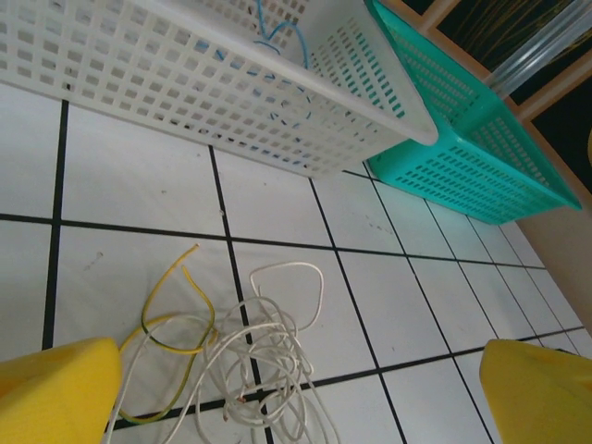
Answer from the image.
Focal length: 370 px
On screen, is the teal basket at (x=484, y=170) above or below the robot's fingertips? above
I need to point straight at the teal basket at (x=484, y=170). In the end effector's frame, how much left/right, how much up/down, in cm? right by 20.6 cm, down by 5.3 cm
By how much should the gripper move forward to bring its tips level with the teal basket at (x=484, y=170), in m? 0.318 m
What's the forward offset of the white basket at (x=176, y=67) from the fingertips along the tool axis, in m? 0.147 m
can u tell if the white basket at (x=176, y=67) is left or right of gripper left
